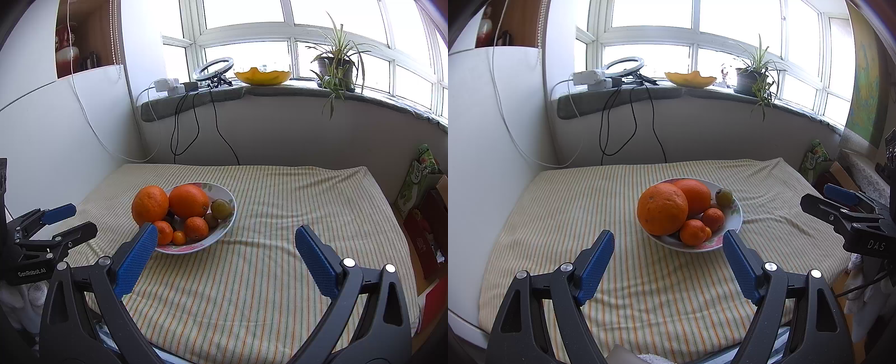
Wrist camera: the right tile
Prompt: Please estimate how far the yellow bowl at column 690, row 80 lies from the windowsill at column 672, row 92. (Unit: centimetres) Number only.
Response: 7.6

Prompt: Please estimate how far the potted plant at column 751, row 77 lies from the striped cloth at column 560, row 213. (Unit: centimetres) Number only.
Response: 71.0

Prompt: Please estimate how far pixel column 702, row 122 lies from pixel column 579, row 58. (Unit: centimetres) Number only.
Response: 90.7

